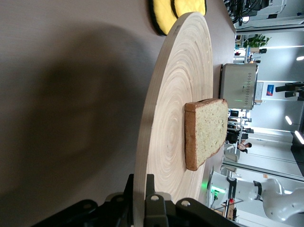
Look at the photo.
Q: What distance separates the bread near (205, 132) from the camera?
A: 12.6 inches.
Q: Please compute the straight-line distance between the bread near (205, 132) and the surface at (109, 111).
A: 6.9 inches.
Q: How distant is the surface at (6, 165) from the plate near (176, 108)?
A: 7.4 inches.
